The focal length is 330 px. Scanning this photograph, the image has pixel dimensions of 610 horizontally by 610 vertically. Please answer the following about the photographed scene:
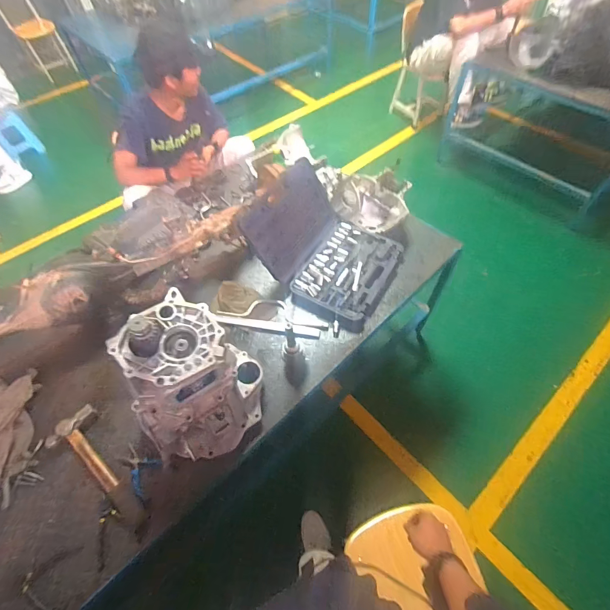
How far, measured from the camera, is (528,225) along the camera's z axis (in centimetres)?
211.6

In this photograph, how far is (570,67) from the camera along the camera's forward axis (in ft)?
5.71

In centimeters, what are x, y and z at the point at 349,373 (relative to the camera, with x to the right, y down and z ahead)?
(19.5, 30.2, 145.5)

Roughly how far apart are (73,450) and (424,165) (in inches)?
101.31

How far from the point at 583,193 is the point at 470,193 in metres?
0.64

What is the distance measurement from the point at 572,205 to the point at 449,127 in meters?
0.90

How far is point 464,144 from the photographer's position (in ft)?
7.31

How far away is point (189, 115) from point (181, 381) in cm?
141.0

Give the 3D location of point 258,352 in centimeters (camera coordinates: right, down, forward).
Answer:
(-14.4, 14.7, 102.3)

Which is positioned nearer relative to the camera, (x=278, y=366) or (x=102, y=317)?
(x=278, y=366)

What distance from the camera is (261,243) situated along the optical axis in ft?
3.48

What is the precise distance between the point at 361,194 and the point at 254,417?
2.945 ft

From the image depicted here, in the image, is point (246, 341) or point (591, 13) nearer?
point (246, 341)

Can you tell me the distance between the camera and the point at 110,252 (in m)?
1.00

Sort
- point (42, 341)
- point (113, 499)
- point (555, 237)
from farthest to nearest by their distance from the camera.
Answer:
point (555, 237) > point (42, 341) > point (113, 499)

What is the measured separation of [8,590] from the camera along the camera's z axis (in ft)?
2.25

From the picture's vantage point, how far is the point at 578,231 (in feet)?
6.26

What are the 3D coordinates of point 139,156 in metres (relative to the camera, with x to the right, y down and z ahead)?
(-0.691, -0.618, 1.380)

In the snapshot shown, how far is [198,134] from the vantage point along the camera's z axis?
5.043 ft

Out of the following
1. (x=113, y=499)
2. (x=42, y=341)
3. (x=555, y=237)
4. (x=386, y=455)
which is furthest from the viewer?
(x=555, y=237)

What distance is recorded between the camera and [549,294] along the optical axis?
6.281ft

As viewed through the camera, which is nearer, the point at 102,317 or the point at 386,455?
the point at 102,317

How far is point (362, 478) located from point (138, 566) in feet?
3.06
